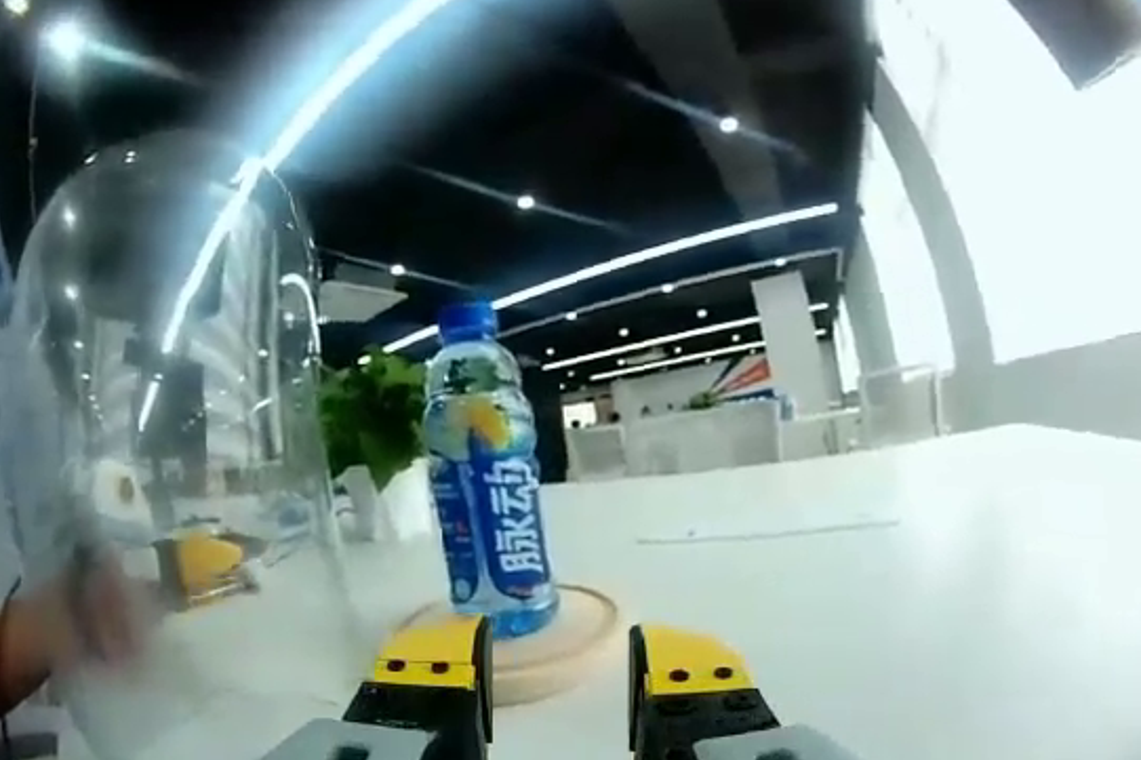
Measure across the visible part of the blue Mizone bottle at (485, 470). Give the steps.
Actual size ≈ 6.4 cm
Edge pixels: (430, 477), (537, 464)
Size in pixels = √((537 − 430)² + (477 − 464)²) = 108 px
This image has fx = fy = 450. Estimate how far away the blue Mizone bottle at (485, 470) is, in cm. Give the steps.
Distance = focal length × actual size / size in pixels = 450 × 6.4 / 108 = 26.7 cm
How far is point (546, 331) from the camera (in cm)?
522.9
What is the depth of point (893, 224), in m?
2.418
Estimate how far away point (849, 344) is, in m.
4.668
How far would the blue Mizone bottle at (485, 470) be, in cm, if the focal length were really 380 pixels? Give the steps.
Distance = focal length × actual size / size in pixels = 380 × 6.4 / 108 = 22.5 cm
